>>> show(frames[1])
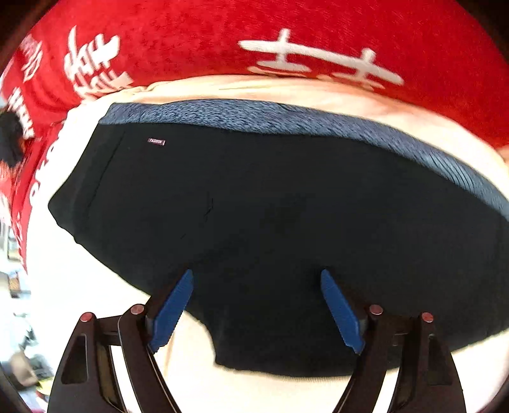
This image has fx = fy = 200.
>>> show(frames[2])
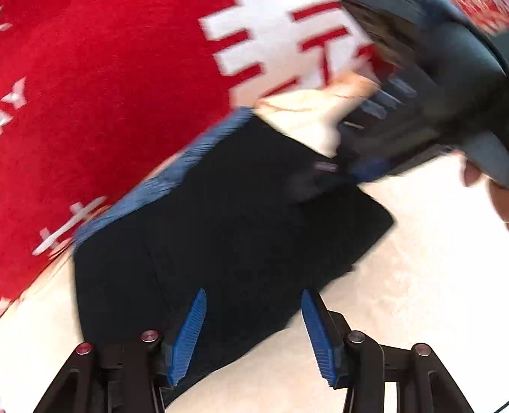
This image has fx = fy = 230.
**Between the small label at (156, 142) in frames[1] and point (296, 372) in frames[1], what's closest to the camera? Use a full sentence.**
Of the small label at (156, 142) in frames[1] and point (296, 372) in frames[1], the camera is closer to point (296, 372) in frames[1].

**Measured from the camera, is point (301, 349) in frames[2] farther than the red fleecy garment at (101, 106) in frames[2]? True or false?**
false

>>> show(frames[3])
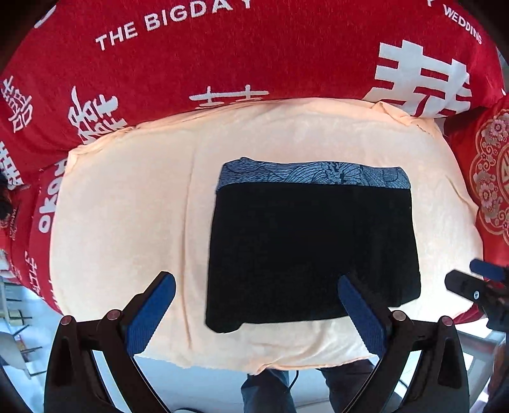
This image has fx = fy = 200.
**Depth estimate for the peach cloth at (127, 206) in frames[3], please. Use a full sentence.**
Judging by eye, the peach cloth at (127, 206) in frames[3] is 13.3 inches from the camera.

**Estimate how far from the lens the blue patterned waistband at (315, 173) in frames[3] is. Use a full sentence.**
Seen from the camera, the blue patterned waistband at (315, 173) in frames[3] lies at a depth of 9.1 inches.

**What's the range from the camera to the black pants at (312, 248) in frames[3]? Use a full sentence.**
The black pants at (312, 248) in frames[3] lies at roughly 8.2 inches from the camera.

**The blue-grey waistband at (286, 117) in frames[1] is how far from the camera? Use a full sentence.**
The scene depth at the blue-grey waistband at (286, 117) in frames[1] is 6.4 inches.

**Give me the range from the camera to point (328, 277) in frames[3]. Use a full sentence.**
The range from the camera to point (328, 277) in frames[3] is 7.8 inches.

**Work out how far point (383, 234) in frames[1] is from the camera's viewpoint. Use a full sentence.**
The range from the camera to point (383, 234) in frames[1] is 5.2 inches.

